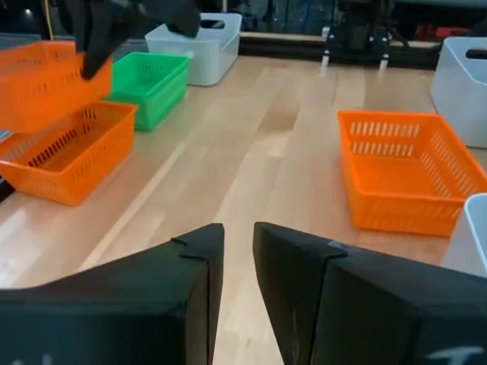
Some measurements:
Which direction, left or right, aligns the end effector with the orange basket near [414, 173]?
Hmm, right.
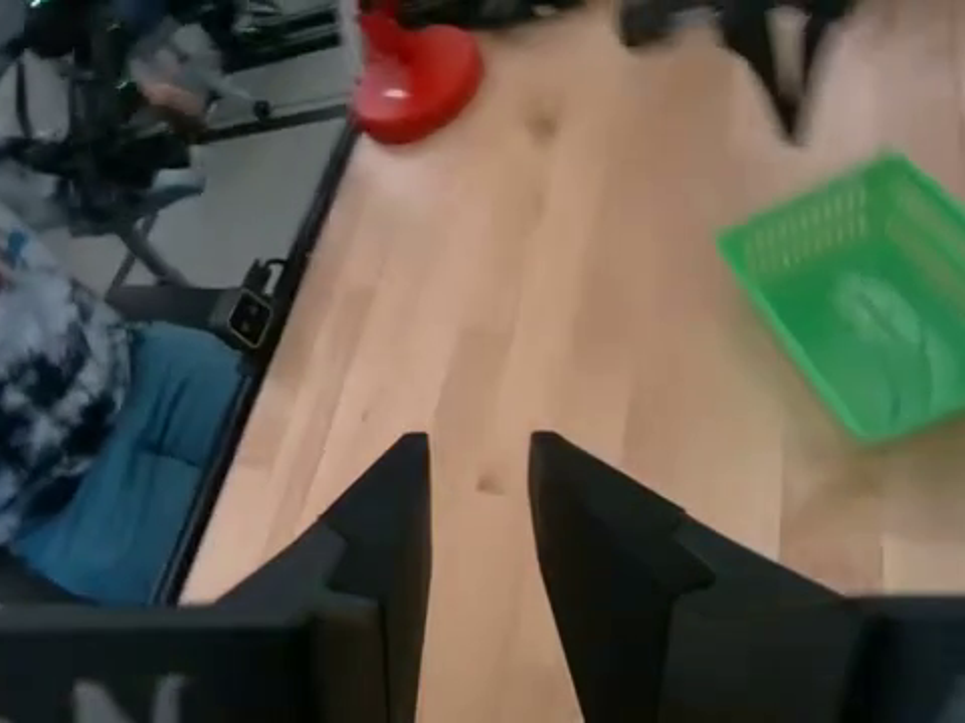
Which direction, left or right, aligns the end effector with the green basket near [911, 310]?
Hmm, right.
